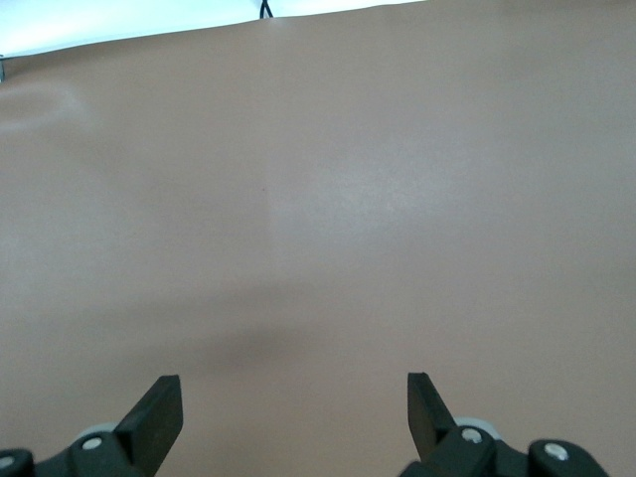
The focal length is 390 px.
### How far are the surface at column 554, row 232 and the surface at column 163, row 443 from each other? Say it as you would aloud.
Sixty-nine centimetres

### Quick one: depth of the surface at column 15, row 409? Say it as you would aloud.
Sixty-five centimetres

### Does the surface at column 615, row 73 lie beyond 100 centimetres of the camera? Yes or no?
No

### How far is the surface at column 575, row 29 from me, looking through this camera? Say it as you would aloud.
Sixty-three centimetres

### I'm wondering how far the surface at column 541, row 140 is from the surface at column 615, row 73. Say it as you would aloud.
Sixteen centimetres

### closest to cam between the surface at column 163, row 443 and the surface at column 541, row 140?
The surface at column 163, row 443

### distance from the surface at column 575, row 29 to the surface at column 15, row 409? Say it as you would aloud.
One hundred fourteen centimetres

